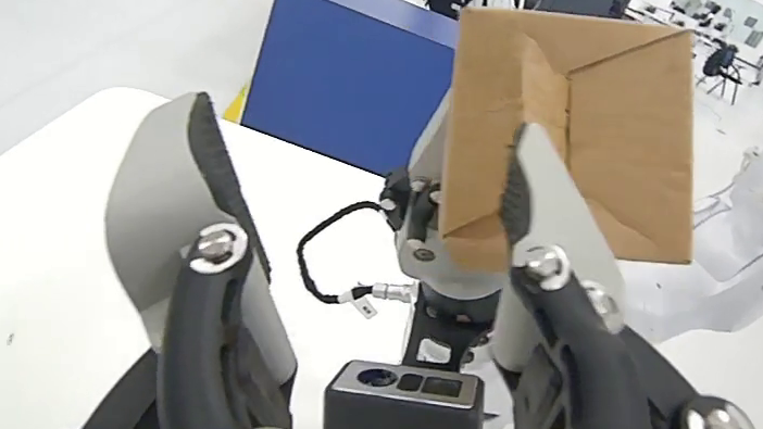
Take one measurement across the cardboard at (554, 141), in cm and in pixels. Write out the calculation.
Real size ≈ 7.9 cm
Endpoints: (447, 139), (692, 144)
Apparent size = √((692 - 447)² + (144 - 139)²) = 245 px
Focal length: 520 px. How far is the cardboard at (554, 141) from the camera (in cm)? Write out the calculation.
Depth = focal length · real size / apparent size = 520 · 7.9 / 245 = 16.8 cm
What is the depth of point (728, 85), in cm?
671.0
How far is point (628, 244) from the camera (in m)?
0.16
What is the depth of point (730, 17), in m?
6.93
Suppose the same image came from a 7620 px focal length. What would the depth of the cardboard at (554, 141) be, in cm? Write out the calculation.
Depth = focal length · real size / apparent size = 7620 · 7.9 / 245 = 245.7 cm
